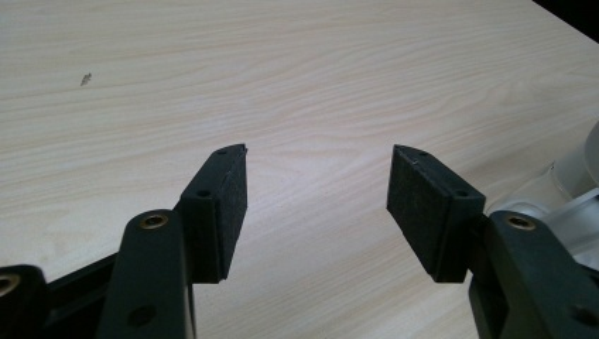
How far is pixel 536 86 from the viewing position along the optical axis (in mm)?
371

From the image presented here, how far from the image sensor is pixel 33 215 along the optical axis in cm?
18.5

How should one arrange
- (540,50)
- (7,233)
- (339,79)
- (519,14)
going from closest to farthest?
(7,233)
(339,79)
(540,50)
(519,14)

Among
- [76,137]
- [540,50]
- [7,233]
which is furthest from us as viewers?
[540,50]

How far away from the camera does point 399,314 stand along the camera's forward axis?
0.189 m

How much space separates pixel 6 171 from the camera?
0.649 ft

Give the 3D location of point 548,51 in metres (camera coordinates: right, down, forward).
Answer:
(0.354, -0.168, 0.432)

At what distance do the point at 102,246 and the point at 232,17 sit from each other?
0.273 meters

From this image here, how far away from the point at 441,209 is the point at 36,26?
0.371 m

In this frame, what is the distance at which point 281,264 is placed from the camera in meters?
0.194

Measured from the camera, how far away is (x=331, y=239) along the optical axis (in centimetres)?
21.0

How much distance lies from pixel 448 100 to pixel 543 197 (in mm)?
161

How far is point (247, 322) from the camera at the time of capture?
0.172 meters

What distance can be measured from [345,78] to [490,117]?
0.159m

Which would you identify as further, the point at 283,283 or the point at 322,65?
the point at 322,65

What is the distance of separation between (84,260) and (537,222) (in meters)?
0.212

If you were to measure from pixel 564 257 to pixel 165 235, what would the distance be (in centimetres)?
8.4

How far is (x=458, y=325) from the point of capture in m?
0.191

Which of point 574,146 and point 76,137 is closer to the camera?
point 76,137

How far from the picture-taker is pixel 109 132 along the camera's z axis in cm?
22.9

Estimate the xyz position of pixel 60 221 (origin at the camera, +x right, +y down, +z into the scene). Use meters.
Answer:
(-0.147, 0.031, 0.186)

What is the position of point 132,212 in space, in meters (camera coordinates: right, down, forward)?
(-0.108, 0.028, 0.197)

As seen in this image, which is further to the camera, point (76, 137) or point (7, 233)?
point (76, 137)
